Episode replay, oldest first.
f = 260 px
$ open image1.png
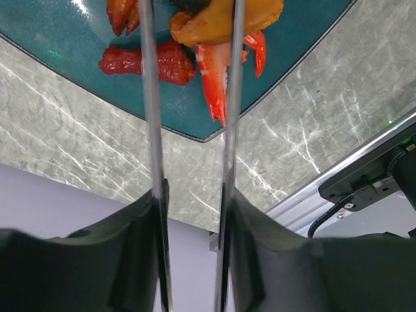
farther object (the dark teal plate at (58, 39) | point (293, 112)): Point (293, 112).
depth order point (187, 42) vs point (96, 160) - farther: Point (96, 160).
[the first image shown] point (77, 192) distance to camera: 0.32 metres.
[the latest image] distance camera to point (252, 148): 0.25 metres.
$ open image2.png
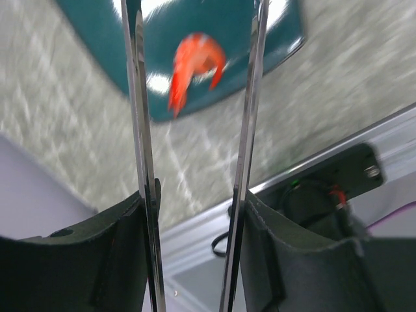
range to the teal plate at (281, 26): 0.22 metres.
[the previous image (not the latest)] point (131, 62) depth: 0.16 metres.
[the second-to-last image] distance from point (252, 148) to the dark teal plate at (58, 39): 0.18 metres.
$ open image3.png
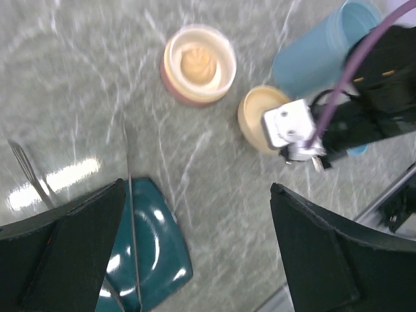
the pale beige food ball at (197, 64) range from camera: 0.39 metres.
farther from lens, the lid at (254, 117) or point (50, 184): The lid at (254, 117).
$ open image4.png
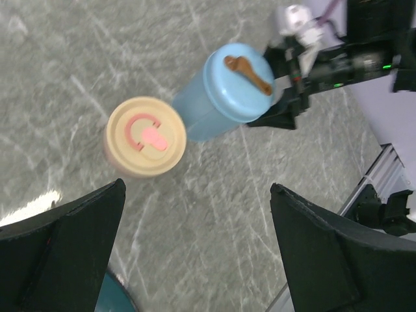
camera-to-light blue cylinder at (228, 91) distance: 0.32 metres.
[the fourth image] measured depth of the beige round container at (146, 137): 0.36 metres.
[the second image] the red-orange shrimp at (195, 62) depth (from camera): 0.23 metres.
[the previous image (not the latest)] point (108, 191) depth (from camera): 0.13 metres.
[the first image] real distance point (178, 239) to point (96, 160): 0.18 metres.
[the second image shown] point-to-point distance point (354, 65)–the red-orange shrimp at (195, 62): 0.16 metres.
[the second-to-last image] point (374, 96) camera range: 0.23 metres.
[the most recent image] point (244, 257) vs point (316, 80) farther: Point (244, 257).
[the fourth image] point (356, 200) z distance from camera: 0.65 metres.
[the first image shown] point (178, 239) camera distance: 0.38 metres.
